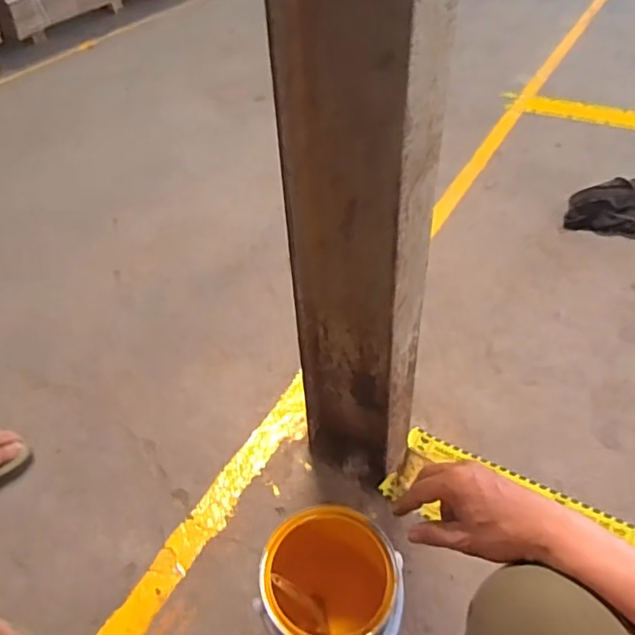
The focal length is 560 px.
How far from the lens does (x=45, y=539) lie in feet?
2.92

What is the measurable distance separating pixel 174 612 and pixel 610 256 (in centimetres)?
116.1

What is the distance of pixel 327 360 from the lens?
86.3 cm

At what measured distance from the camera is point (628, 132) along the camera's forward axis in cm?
170.6

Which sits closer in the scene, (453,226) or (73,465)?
(73,465)

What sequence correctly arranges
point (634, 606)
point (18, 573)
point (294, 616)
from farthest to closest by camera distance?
point (18, 573) → point (294, 616) → point (634, 606)

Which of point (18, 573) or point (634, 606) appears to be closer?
point (634, 606)

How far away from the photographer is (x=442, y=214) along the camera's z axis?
1.42m

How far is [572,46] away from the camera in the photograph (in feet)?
6.91

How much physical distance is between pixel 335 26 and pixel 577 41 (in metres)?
2.08

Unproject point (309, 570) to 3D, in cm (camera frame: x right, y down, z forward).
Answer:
(-1.2, 34.0, 77.2)

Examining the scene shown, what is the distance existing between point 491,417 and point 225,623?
560 millimetres

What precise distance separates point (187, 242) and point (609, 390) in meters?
1.02

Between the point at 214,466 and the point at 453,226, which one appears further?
the point at 453,226

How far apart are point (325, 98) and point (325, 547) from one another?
1.901ft

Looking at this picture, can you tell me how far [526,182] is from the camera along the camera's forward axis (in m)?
1.55

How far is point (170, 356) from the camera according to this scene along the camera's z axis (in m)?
1.16

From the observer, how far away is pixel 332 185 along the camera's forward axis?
612mm

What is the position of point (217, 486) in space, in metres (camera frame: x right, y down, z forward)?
(-0.169, 0.283, 0.948)

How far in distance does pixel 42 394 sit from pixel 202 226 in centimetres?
61.6

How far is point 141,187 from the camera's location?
1.72 metres

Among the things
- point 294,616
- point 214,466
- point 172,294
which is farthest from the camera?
point 172,294

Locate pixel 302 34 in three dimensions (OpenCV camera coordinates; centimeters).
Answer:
(-1.4, -27.1, 52.3)
